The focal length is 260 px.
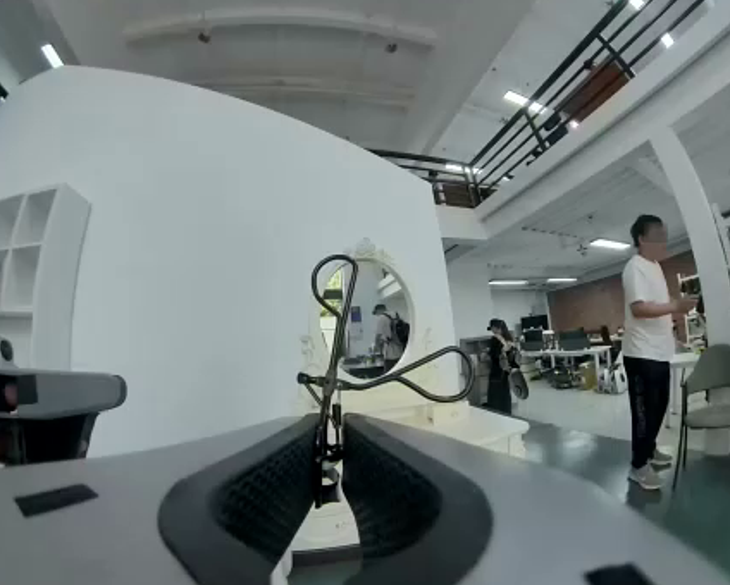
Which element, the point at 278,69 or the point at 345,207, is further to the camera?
the point at 278,69

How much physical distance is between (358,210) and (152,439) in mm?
1356

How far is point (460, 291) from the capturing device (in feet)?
15.270

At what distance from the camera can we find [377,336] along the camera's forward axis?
1.237 meters

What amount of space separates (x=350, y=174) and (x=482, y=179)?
3104mm

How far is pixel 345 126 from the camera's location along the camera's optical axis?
15.636 feet

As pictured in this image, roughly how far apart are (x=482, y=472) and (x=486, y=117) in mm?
5807

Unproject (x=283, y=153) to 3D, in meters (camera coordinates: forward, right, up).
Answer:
(1.222, -0.423, 0.735)

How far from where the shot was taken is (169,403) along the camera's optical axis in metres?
0.784

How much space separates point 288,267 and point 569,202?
320.1 cm

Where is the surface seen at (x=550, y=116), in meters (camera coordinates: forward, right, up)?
(2.333, 2.194, 1.996)

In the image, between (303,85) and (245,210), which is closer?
(245,210)

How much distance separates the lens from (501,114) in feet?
13.450

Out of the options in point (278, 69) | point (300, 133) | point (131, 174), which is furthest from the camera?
point (278, 69)

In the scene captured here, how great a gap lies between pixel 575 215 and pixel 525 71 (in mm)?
2560

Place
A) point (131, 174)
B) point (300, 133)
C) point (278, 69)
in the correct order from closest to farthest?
point (131, 174), point (300, 133), point (278, 69)

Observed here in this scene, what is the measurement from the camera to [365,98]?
416.4 cm

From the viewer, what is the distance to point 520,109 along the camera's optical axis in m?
2.603

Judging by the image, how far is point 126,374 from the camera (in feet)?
2.328

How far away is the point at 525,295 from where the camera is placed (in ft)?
18.313

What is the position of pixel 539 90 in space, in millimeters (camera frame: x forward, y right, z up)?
(2282, 2113, 2322)

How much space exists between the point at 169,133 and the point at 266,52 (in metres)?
3.559
